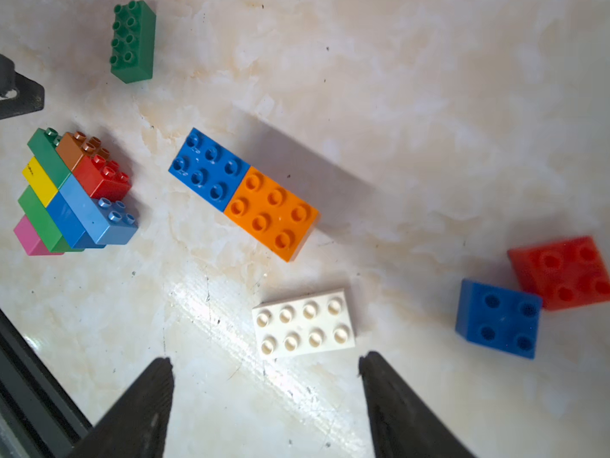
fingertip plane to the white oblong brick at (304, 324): 0.078 metres
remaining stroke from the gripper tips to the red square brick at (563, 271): 0.067 metres
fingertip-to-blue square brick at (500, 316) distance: 0.149 metres
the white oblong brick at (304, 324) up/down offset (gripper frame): down: 0.062 metres
